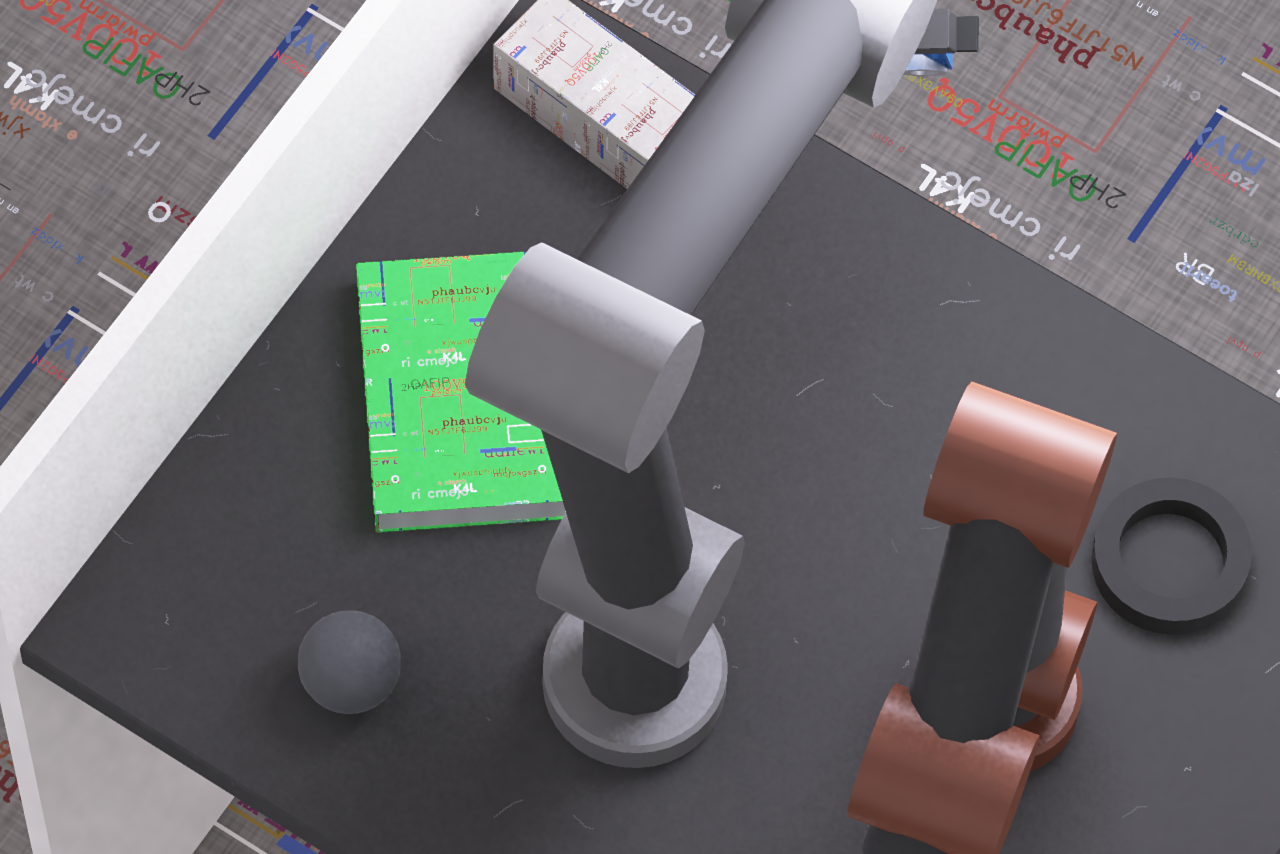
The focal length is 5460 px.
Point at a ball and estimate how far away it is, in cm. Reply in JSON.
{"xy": [349, 662], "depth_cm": 373.0}
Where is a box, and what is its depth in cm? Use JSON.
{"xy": [587, 87], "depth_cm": 393.1}
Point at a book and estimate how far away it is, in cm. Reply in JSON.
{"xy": [430, 408], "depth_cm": 385.6}
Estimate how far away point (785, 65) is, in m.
3.352
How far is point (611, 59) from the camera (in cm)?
394.2
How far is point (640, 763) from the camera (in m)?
3.763
